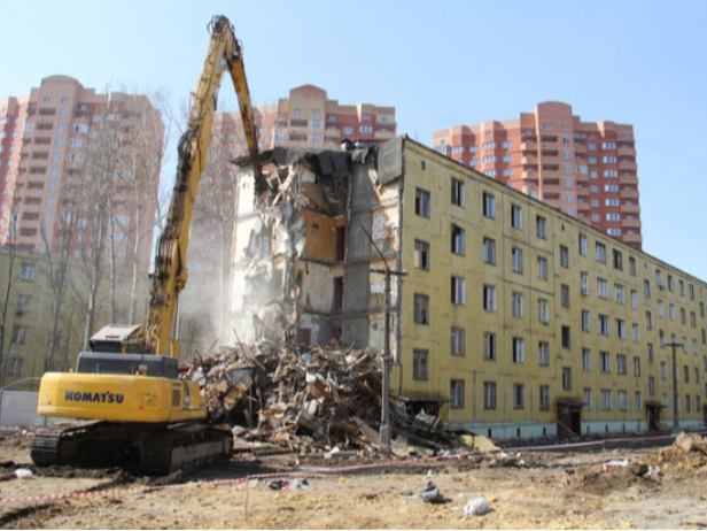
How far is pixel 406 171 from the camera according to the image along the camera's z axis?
91.0ft

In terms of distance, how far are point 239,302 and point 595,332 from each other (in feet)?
77.2

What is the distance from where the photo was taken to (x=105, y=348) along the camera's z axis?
13.1 meters

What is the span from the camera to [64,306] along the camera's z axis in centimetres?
4846

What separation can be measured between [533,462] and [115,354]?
12.7 m

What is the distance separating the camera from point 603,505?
10.3 meters

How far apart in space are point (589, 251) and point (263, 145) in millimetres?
24858

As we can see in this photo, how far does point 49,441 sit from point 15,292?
39044 mm

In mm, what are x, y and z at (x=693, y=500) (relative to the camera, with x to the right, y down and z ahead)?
(6061, 4182, 11077)

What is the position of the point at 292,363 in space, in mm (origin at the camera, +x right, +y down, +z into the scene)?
(-2285, 3648, 22783)

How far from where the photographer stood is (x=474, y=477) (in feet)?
46.9

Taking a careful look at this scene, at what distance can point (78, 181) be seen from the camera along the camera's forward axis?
4406cm

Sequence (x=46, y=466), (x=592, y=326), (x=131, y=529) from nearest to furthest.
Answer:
(x=131, y=529) → (x=46, y=466) → (x=592, y=326)

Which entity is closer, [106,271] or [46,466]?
[46,466]

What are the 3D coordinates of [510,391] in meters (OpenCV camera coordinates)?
(7.96, 6.39, 31.41)

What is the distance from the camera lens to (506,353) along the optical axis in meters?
31.7

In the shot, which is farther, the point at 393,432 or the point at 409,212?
the point at 409,212

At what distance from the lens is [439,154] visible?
97.4 ft

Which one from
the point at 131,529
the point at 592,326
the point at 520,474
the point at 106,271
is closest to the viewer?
the point at 131,529

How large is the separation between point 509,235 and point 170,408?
81.1ft

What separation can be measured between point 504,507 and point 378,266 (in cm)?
1832

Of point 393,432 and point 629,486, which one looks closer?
point 629,486

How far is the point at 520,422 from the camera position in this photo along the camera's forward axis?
104 feet
